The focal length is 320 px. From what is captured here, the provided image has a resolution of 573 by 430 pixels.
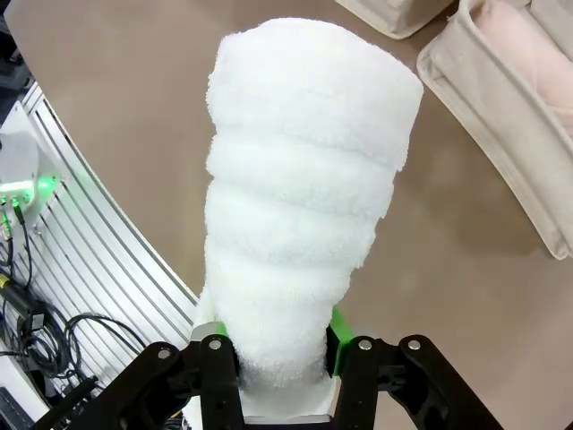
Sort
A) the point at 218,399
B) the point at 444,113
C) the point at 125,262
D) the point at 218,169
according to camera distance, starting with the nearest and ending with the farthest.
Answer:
the point at 218,399, the point at 218,169, the point at 444,113, the point at 125,262

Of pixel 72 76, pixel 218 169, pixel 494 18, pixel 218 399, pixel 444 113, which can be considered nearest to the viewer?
pixel 218 399

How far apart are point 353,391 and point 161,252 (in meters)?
0.279

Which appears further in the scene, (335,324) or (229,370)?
(335,324)

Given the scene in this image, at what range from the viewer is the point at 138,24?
30.2 centimetres

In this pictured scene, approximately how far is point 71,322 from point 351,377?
61.7 cm

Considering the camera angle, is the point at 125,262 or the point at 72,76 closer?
the point at 72,76

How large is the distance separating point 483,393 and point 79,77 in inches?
24.43

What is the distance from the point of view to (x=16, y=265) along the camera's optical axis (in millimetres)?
507

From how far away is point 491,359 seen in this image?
0.970ft

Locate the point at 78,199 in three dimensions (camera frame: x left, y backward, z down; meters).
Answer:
(0.362, -0.481, -0.040)

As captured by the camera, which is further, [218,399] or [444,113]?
[444,113]

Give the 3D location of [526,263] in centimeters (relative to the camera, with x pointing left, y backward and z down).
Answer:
(-25.7, -28.3, 4.4)

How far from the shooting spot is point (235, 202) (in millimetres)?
102

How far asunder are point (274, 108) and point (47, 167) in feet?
1.944

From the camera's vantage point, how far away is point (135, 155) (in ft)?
1.030

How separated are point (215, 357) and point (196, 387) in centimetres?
1.4

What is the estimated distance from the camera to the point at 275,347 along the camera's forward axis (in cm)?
10.6

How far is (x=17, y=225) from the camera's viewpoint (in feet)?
1.538

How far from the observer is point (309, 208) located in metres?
0.096

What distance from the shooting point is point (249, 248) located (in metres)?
0.101

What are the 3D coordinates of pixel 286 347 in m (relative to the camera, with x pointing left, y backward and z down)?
(0.001, -0.107, 0.043)
